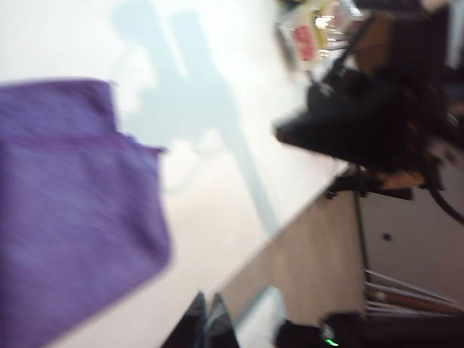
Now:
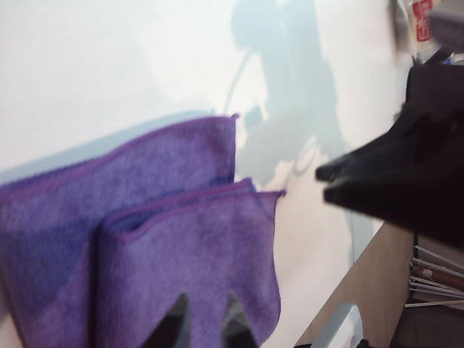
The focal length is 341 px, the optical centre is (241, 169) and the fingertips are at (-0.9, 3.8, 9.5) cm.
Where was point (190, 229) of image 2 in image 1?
[76, 165]
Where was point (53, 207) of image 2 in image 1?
out of view
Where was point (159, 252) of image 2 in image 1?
[47, 176]
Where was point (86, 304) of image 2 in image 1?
out of view
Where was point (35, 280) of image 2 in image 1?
out of view
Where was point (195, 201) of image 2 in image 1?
[78, 142]
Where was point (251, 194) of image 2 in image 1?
[130, 144]
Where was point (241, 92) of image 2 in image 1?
[130, 77]
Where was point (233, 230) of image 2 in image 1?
[115, 171]
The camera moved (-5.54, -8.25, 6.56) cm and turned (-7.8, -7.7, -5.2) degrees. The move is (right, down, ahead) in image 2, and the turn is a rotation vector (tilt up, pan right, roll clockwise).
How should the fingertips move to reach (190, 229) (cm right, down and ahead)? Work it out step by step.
Match in image 1: (76, 165)
Lens distortion: small
Corrected for the turn = (76, 165) rotated by (7.8, 7.7, 5.2) degrees = (131, 107)
Disparity in y = 107 - 229 = -122 px
Pixels from centre = 107 - 169 = -62 px
Depth = (focal length * move down - pixels from centre * move ahead) / disparity = (341 * (-8.25) - (-62) * 6.56) / (-122) = (-2813.25 - (-406.72)) / (-122) = -2406.53 / (-122) = 19.7 cm
Right of the camera = (x - centre x) * depth / focal length = (190 - 241) * 19.7 / 341 = -2.9 cm
Down from the camera = (y - centre y) * depth / focal length = (229 - 169) * 19.7 / 341 = 3.5 cm
From the fingertips = (right, down, depth) - fingertips = (-2.9, 3.5, 19.7) - (-0.9, 3.8, 9.5) = (-2.0, -0.3, 10.2) cm
Would closing now pinch that exact spot? no
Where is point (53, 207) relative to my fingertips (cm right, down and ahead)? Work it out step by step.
Match in image 1: out of view, so can't triangulate
Depth ≈ 13.4 cm
Right of the camera = (x - centre x) * depth / focal length = (53 - 241) * 13.4 / 341 = -7.4 cm
Down from the camera = (y - centre y) * depth / focal length = (207 - 169) * 13.4 / 341 = 1.5 cm
From the fingertips = (right, down, depth) - fingertips = (-7.4, 1.5, 13.4) - (-0.9, 3.8, 9.5) = (-6.5, -2.3, 3.9) cm
Would closing now pinch that exact spot? no
